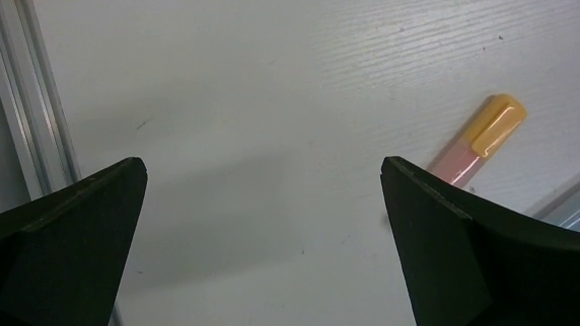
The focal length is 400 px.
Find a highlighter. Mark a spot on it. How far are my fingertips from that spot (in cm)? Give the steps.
Where the fingertips would meet: pixel (261, 166), depth ≈ 14.9 cm
Highlighter: pixel (455, 165), depth ≈ 26.4 cm
Forward = object depth - fingertip depth = 26.4 - 14.9 = 11.5 cm
Right of the fingertips ≈ 12.5 cm
Down from the fingertips ≈ 1.2 cm
Distance = √(forward² + right² + down²) = √(11.5² + 12.5² + 1.2²) = 17.0 cm
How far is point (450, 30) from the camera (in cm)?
26.3
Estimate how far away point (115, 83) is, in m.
0.27
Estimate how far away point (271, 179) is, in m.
0.27
